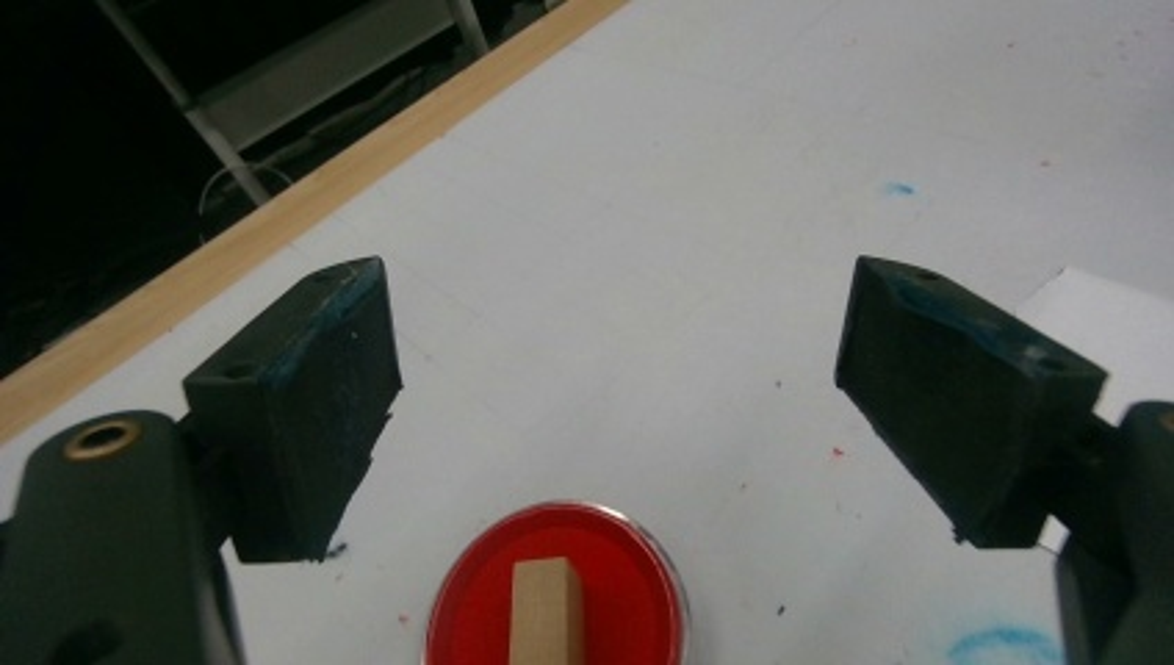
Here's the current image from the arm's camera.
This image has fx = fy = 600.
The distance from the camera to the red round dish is 176 millimetres.
